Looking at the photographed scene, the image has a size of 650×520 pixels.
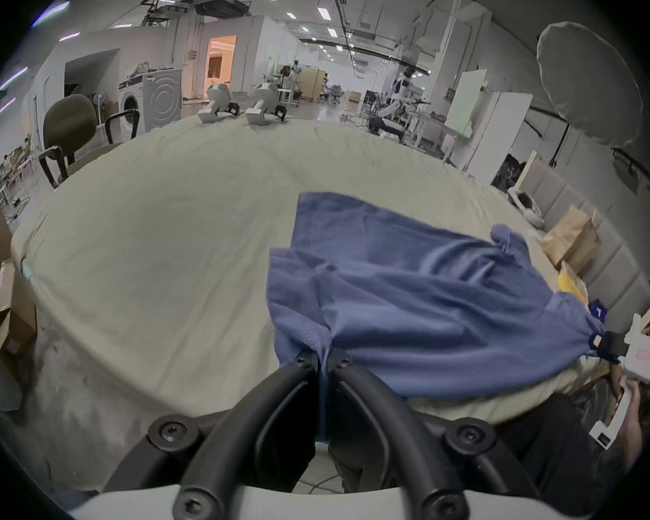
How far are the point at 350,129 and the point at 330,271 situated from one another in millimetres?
926

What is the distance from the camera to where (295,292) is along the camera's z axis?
17.4 centimetres

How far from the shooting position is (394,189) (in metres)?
0.43

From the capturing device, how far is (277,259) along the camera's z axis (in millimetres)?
203

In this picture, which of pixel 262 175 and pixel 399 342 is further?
pixel 262 175

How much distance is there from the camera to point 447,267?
0.835 ft

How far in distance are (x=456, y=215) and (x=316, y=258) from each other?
0.41 meters

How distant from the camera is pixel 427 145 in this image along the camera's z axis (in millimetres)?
4140

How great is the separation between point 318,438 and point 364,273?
0.15 m

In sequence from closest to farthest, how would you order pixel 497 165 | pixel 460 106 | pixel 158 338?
pixel 158 338
pixel 497 165
pixel 460 106

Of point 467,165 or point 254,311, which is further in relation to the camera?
point 467,165

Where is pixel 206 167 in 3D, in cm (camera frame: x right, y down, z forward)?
(-23.5, -18.5, 34.6)

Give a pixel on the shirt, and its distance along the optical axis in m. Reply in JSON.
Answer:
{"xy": [420, 301], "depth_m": 0.201}

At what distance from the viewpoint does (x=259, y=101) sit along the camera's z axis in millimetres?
648

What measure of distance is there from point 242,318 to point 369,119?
434.7 cm

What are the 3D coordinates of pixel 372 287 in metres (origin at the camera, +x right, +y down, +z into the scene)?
(0.046, 0.027, 0.199)

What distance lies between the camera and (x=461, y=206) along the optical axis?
1.615ft

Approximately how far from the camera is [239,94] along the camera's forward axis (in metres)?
4.77
